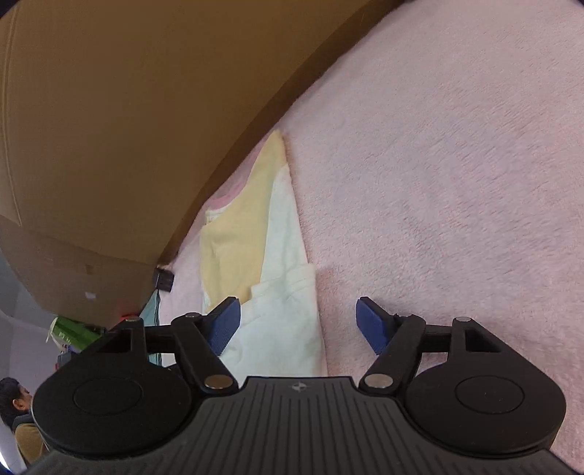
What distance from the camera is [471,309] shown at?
4.52 inches

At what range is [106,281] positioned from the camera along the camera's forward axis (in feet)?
2.023

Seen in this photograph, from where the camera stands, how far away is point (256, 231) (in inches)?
11.14

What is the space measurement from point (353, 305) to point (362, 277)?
0.020 m

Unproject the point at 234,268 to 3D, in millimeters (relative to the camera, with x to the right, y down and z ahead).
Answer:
(-71, 26, 289)

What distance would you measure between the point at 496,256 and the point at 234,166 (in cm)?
32.4

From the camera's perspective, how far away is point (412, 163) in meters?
0.161

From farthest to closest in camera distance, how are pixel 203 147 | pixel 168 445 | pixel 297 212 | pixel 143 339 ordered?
pixel 203 147 > pixel 297 212 > pixel 143 339 > pixel 168 445

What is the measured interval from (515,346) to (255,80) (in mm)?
297

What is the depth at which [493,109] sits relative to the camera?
0.388ft

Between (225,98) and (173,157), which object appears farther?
(173,157)

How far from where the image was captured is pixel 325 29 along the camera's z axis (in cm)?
19.3

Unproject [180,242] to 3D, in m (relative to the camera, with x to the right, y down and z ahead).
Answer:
(-0.234, -0.003, 0.499)

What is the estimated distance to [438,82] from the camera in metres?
0.152

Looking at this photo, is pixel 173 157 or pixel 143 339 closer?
pixel 143 339

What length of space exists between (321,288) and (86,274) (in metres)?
0.696

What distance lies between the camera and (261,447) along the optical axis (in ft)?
0.124

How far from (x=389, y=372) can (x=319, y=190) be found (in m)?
0.186

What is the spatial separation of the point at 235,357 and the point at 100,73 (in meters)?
0.322

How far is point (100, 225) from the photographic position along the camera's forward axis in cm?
39.7

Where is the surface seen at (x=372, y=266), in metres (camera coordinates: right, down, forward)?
(0.047, 0.015, 0.171)

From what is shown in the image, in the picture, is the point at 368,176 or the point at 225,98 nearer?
the point at 368,176

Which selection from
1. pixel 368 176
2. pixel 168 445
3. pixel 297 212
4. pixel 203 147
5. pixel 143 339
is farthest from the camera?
pixel 203 147
